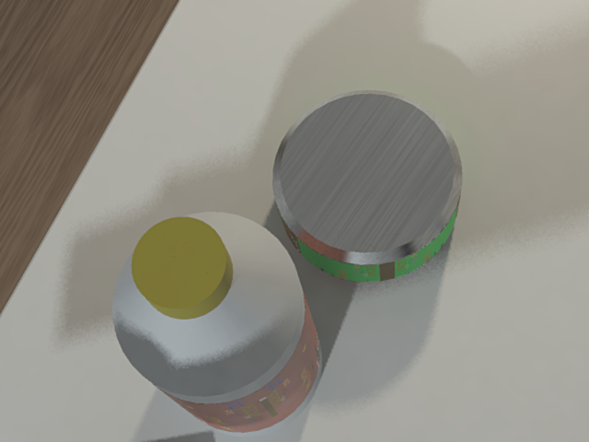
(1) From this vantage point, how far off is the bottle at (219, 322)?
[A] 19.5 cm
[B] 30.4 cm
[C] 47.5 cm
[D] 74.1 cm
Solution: B
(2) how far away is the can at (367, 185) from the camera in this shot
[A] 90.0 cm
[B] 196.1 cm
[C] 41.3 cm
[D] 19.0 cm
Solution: C
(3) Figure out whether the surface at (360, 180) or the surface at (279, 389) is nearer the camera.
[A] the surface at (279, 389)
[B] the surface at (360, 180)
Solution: A
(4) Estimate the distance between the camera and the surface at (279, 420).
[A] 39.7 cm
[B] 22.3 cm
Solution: A
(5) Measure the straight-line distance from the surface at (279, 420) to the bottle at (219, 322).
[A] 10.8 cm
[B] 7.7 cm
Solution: A
